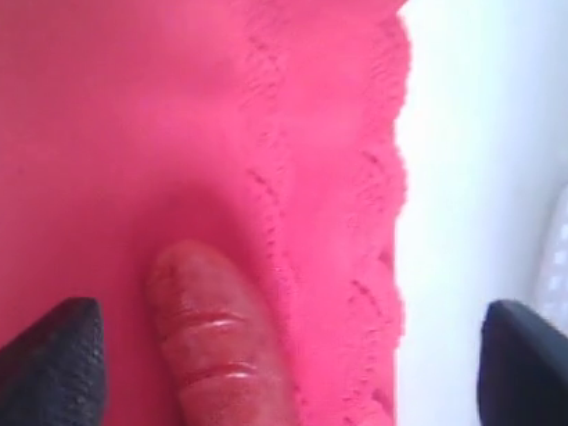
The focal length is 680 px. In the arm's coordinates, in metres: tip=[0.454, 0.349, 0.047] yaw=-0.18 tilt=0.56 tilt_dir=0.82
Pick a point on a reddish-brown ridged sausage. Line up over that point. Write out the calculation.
Reddish-brown ridged sausage: at (215, 387)
Spot straight below the gripper: (226, 315)
Offset right in the picture ≈ -0.002 m
Offset up in the picture ≈ -0.017 m
Picture right, in the arm's axes = (cos(yaw), sin(yaw)) = (cos(-0.18), sin(-0.18)) = (0.984, -0.179)
Picture up, in the arm's axes = (-sin(yaw), cos(yaw)) = (0.179, 0.984)
Move = offset right * picture right + offset up * picture up = -0.002 * (0.984, -0.179) + (-0.017) * (0.179, 0.984) = (-0.005, -0.016) m
Target = tip + move = (0.454, 0.349) + (-0.005, -0.016) = (0.449, 0.333) m
Distance to move = sqrt((-0.005)^2 + (-0.016)^2) = 0.017 m
Lined up to begin with (within 0.02 m)? 0.017 < 0.02, so yes
